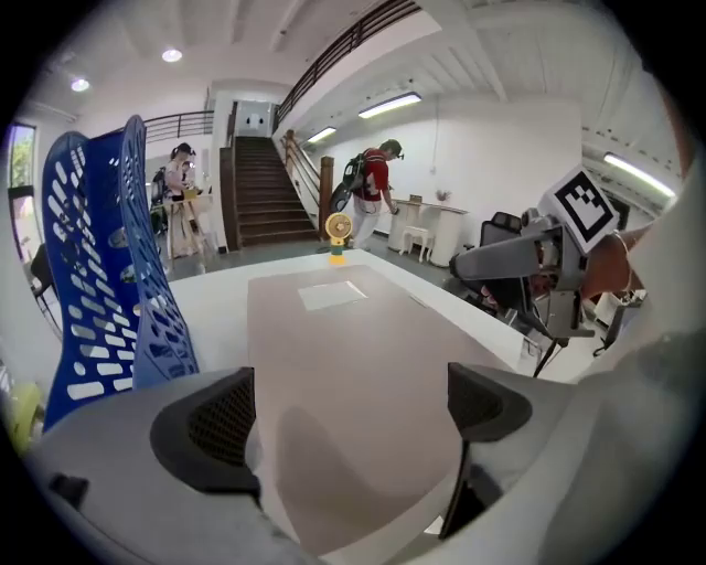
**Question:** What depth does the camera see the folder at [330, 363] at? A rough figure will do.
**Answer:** That's 141 millimeters.

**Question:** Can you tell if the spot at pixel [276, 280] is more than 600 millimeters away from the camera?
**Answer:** no

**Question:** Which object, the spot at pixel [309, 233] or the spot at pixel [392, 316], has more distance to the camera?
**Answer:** The spot at pixel [309, 233], by depth.

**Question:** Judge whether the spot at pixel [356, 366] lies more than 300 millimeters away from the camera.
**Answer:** no

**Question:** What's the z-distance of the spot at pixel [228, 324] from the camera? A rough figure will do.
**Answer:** Looks like 240 millimeters.

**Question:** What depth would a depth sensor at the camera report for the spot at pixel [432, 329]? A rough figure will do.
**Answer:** Around 190 millimeters.

